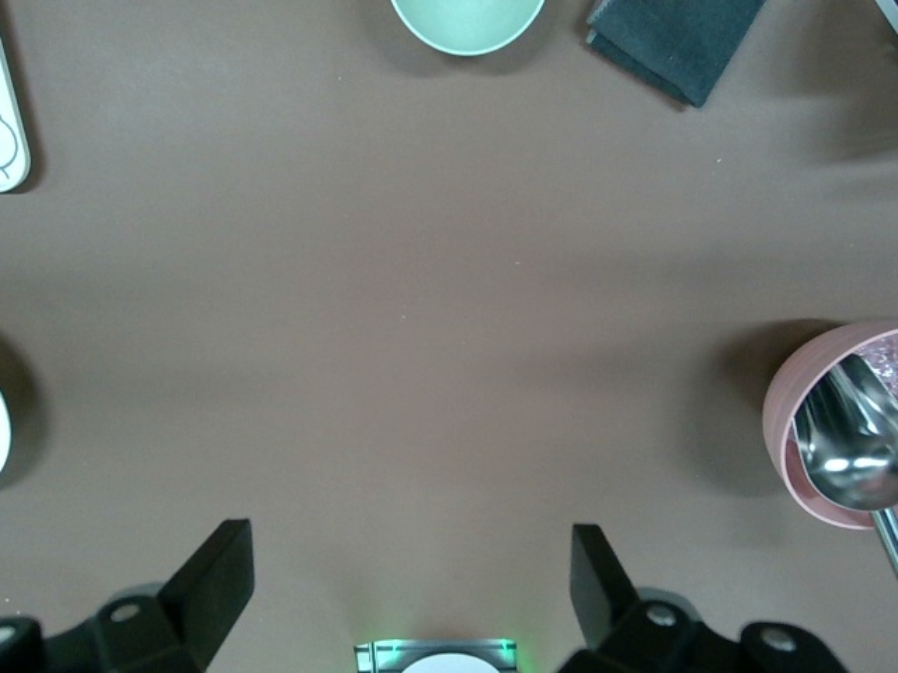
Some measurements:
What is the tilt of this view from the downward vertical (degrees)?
19 deg
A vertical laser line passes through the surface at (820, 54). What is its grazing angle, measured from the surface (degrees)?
90 deg
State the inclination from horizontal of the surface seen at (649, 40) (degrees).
3 deg
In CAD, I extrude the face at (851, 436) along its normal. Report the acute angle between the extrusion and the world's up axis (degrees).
31 deg
